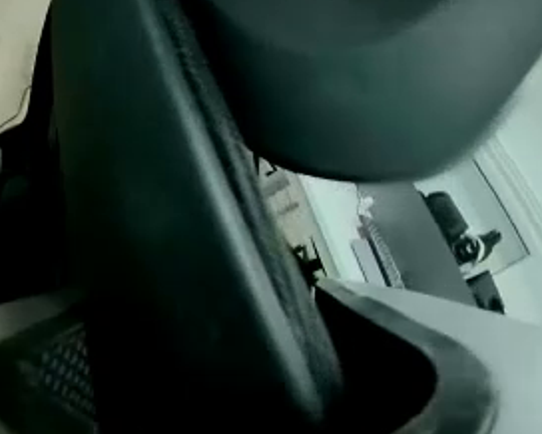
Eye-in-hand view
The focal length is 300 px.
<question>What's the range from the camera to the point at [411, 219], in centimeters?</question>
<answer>Roughly 141.7 cm from the viewpoint.</answer>
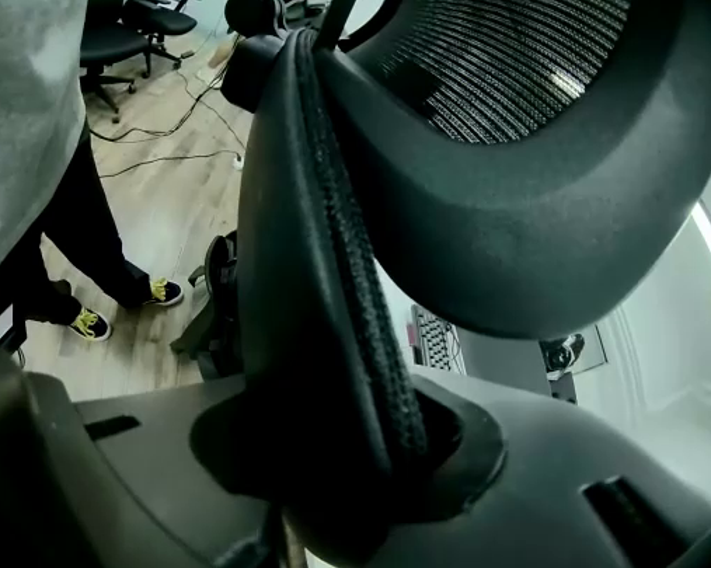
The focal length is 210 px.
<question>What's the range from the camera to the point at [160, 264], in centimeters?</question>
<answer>Roughly 73.5 cm from the viewpoint.</answer>
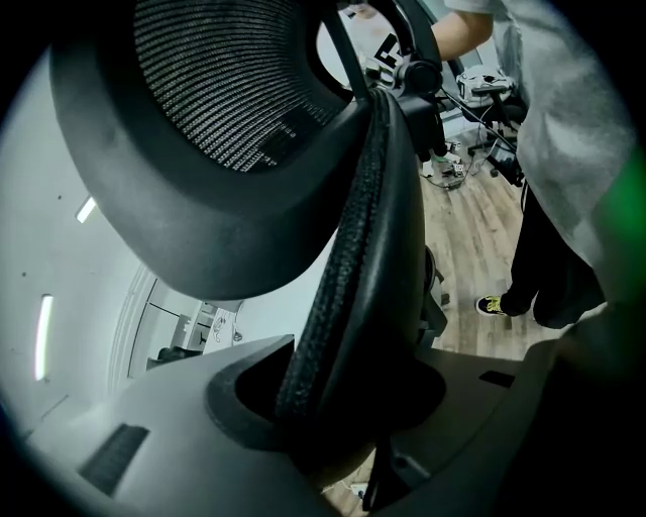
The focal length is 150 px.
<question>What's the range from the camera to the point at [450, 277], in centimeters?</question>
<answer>Roughly 80.3 cm from the viewpoint.</answer>
